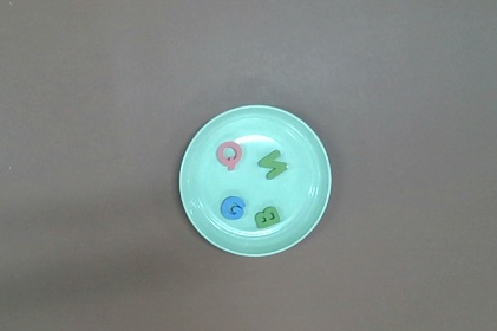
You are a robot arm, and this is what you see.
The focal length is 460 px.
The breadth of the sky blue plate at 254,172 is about 197 mm.
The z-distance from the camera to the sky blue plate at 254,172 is 612 mm.
